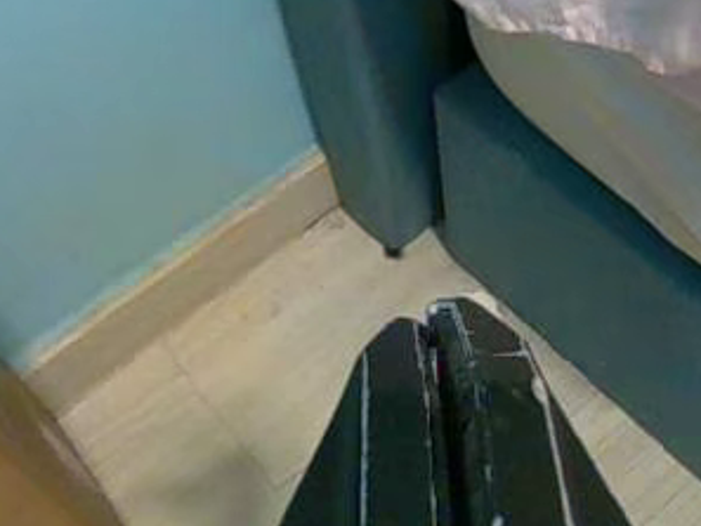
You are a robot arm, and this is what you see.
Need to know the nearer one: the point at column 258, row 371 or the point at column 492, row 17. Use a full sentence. For the point at column 258, row 371 versus the point at column 492, row 17, closer to the camera is the point at column 492, row 17.
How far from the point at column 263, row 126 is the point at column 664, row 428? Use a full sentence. Measured in 3D, the distance from the point at column 664, row 428 to the point at column 263, row 126 is 0.378 metres.
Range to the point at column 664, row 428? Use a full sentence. In camera coordinates, the point at column 664, row 428 has a depth of 0.681 metres.
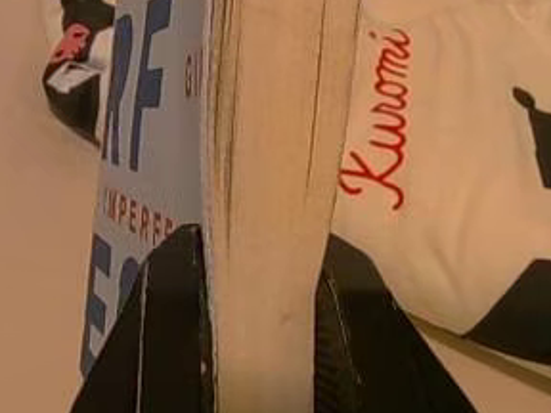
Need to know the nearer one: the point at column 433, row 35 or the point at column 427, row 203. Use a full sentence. For the point at column 433, row 35 versus the point at column 427, row 203, closer to the camera is the point at column 427, row 203.
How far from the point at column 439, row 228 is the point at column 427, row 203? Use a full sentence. Measured in 3D, the distance from the point at column 427, row 203 to the point at column 439, row 228 is 0.017 metres.
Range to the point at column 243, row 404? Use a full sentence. In camera coordinates, the point at column 243, row 404 has a depth of 0.081 metres.
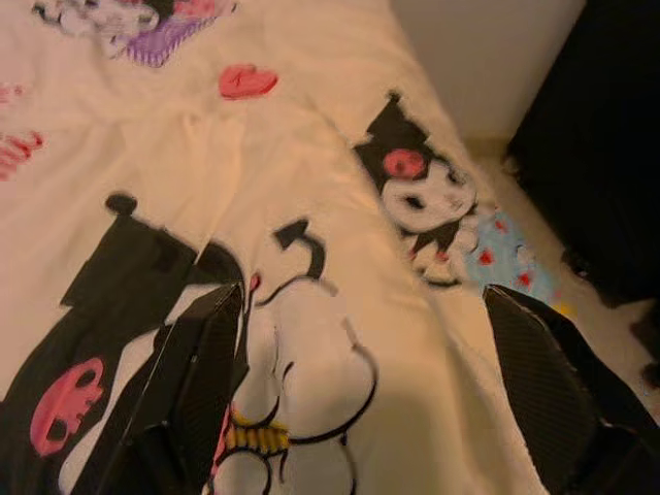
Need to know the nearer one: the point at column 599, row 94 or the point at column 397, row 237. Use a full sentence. For the point at column 599, row 94 versus the point at column 397, row 237, closer to the camera is the point at column 397, row 237.
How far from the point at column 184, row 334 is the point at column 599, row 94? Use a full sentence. Measured in 3D, the distance from the point at column 599, row 94 to the point at column 184, row 334 is 0.950 metres.
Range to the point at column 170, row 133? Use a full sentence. In camera coordinates, the point at column 170, row 133 has a depth of 0.367 metres.
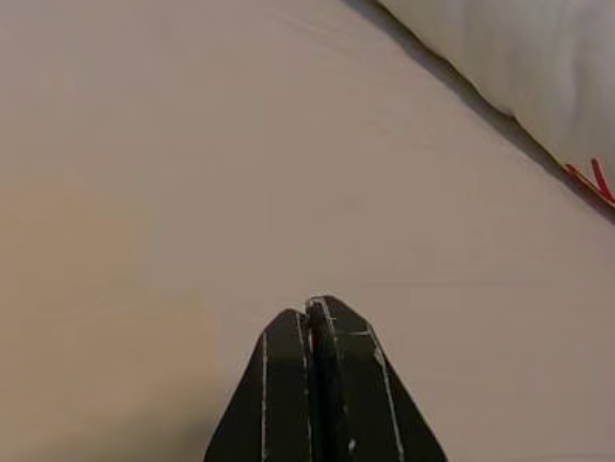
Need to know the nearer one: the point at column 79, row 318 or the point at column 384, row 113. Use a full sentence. For the point at column 79, row 318 versus the point at column 384, row 113, closer to the camera is the point at column 79, row 318.
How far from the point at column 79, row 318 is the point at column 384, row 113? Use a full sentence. Measured in 3D, the distance from the point at column 384, row 113 to the point at column 79, row 318 is 0.172 metres.
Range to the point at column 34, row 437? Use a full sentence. In camera coordinates, the point at column 34, row 437 has a depth of 0.206 metres.
